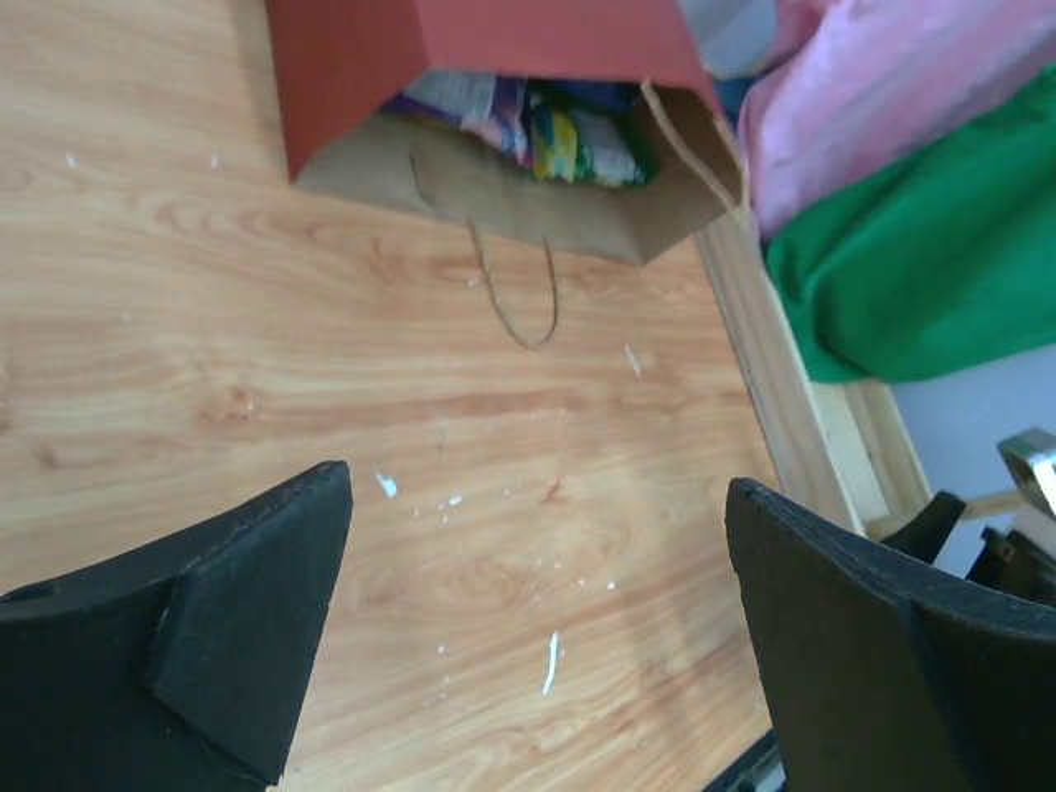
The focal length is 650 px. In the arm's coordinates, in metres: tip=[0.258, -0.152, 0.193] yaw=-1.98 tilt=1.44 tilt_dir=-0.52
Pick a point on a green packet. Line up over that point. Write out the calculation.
Green packet: at (584, 147)
Spot straight below the gripper: (261, 609)
Offset right in the picture ≈ 0.156 m
Offset up in the picture ≈ 0.385 m
Picture right, in the arm's axes = (cos(yaw), sin(yaw)) = (cos(-1.98), sin(-1.98)) = (-0.398, -0.917)
Picture up, in the arm's axes = (-sin(yaw), cos(yaw)) = (0.917, -0.398)
Move = offset right × picture right + offset up × picture up = 0.156 × (-0.398, -0.917) + 0.385 × (0.917, -0.398) = (0.291, -0.296) m
Target = tip + move = (0.258, -0.152) + (0.291, -0.296) = (0.549, -0.448) m
Distance to move = √(0.291² + (-0.296)²) = 0.415 m
Already lined up (within 0.02 m)? 0.415 ≥ 0.02, so no
